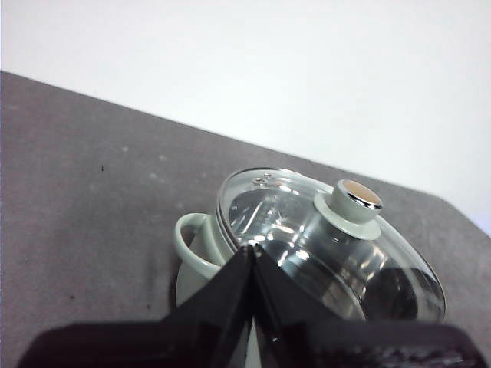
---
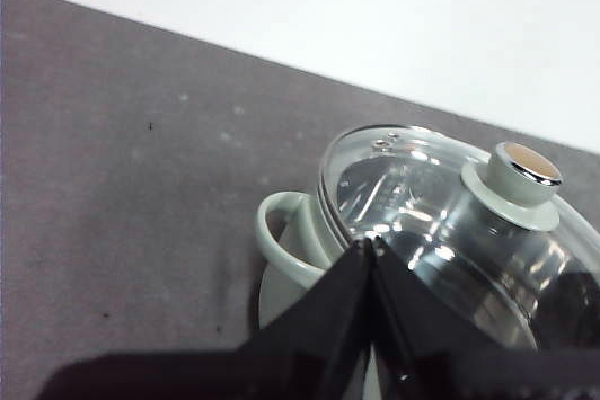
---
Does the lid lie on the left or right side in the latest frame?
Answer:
Right
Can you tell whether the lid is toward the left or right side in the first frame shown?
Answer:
Right
